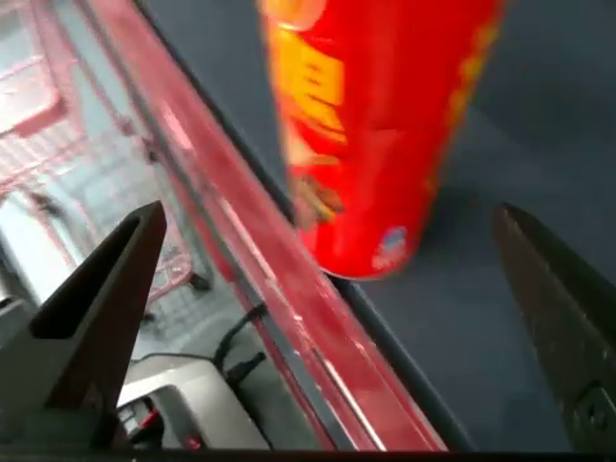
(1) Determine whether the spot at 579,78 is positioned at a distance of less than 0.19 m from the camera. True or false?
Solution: false
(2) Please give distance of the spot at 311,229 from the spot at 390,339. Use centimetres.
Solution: 6.6
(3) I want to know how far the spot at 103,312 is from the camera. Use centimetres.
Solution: 8.6
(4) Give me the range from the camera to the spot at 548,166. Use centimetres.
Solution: 25.3
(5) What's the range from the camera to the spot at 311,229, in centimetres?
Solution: 20.4
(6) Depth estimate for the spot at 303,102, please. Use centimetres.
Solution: 13.5
